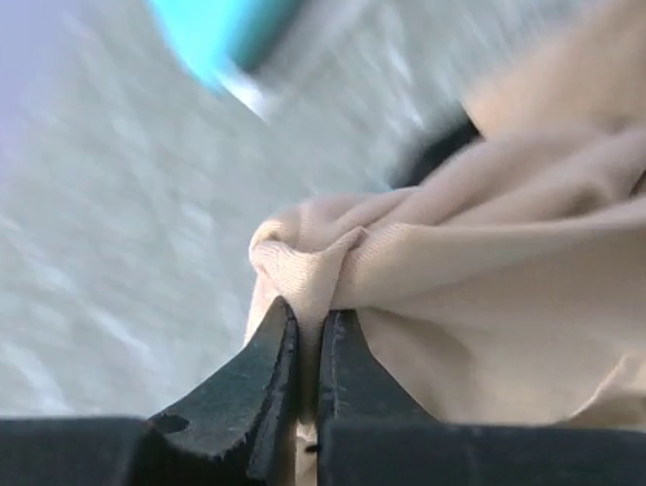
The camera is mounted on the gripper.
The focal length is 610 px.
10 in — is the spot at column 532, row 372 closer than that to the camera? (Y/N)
Y
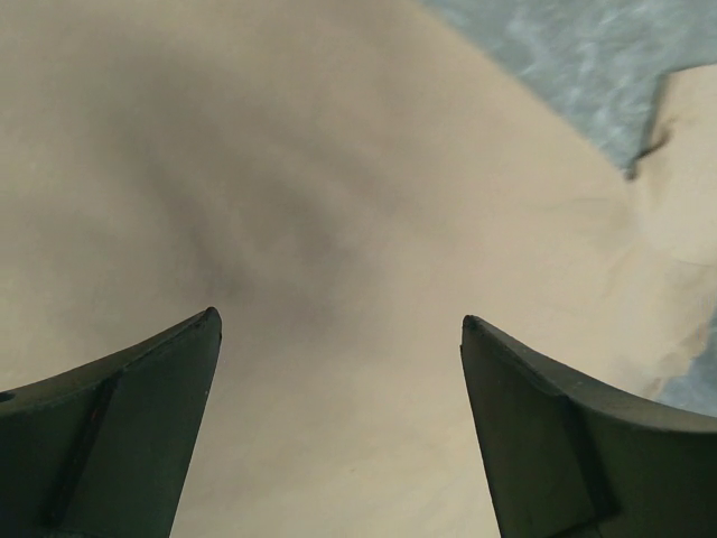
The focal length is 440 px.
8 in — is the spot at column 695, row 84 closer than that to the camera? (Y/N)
N
